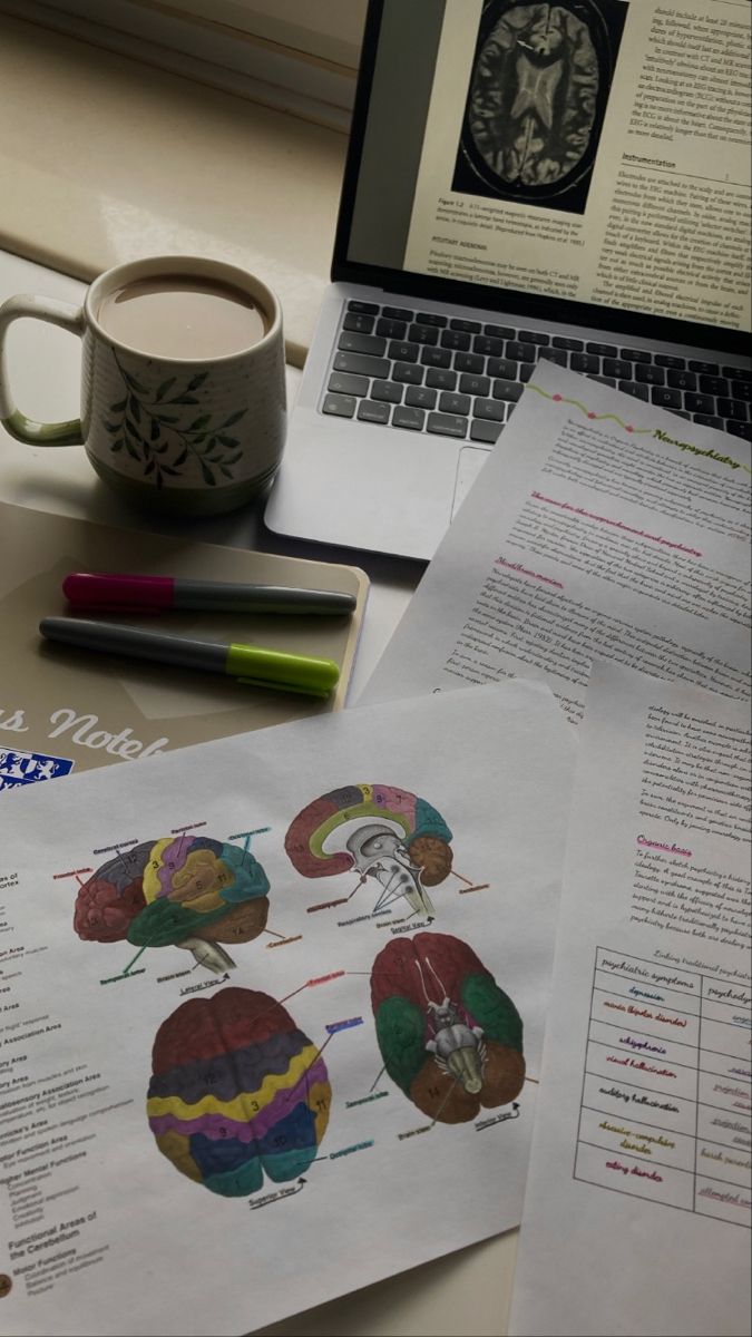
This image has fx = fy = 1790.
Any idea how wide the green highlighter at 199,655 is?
~0.01m.

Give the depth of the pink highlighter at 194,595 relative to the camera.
~0.79m.

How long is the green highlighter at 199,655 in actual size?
~0.13m.

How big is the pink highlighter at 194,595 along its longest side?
~0.13m.

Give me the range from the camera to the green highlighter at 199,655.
~0.77m.

